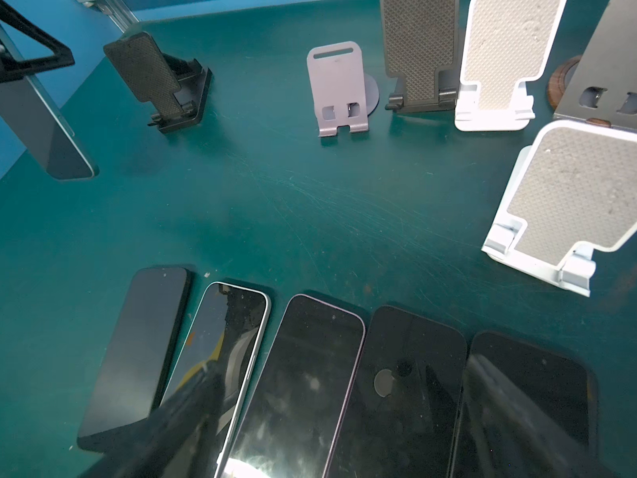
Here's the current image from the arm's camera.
Estimate how far from the lens pixel [185, 134] is. Report lengths in mm. Answer: Around 394 millimetres
At what distance from the camera does the phone stand at [157, 80] appear (mm)? Answer: Around 355 millimetres
In this picture, how far from the camera is pixel [126, 151] (mm)? Answer: Around 420 millimetres
Compare pixel [24, 264] with pixel [434, 361]: which one is closer to the camera? Answer: Pixel [434, 361]
Guess how far pixel [609, 165] is from the lens. Report lengths in mm. Answer: Around 128 millimetres
Tell me the distance from the viewpoint to pixel [399, 237]. Report lengths in mm. Answer: Around 239 millimetres
What's the depth to pixel [72, 226] (mm)? Answer: Around 387 millimetres
